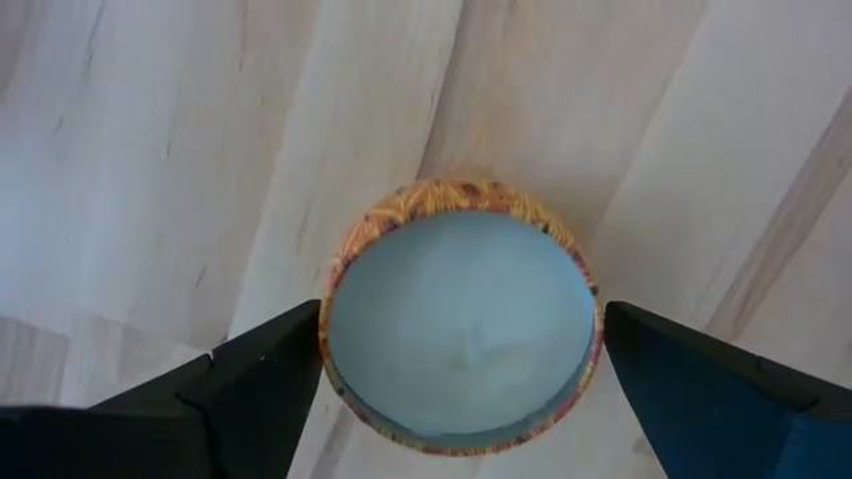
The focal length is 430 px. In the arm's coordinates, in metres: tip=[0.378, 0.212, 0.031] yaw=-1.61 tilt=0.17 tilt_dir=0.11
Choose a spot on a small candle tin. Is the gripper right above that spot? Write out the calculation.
Small candle tin: pixel (458, 317)
Going straight down, the gripper lands at: (469, 319)
Error right in the picture ≈ -0.003 m
Error up in the picture ≈ 0.006 m
Picture right, in the arm's axes = (cos(yaw), sin(yaw)) = (cos(-1.61), sin(-1.61)) = (-0.039, -0.999)
Picture up, in the arm's axes = (-sin(yaw), cos(yaw)) = (0.999, -0.039)
Move = error right * picture right + error up * picture up = -0.003 * (-0.039, -0.999) + 0.006 * (0.999, -0.039) = (0.006, 0.003) m
New position = tip + move = (0.378, 0.212) + (0.006, 0.003) = (0.384, 0.215) m
Distance to move = sqrt(0.006^2 + 0.003^2) = 0.007 m
Lined up (within 0.02 m)? 0.007 < 0.02, so yes
